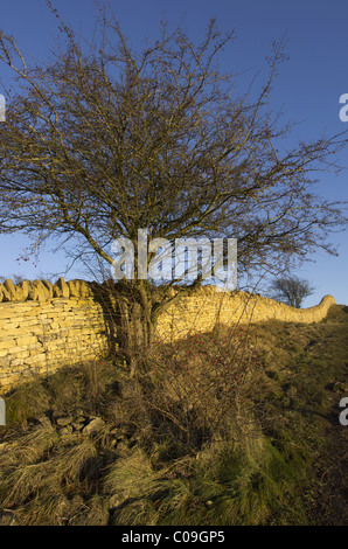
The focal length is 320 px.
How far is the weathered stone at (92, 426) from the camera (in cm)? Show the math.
Edges: (99, 417), (83, 434)
Actual size: about 33.1 cm
Size in pixels = sqrt((99 - 83)^2 + (434 - 417)^2) = 23 px
Distance from the camera = focal length * actual size / size in pixels = 320 * 33.1 / 23 = 460.5 cm
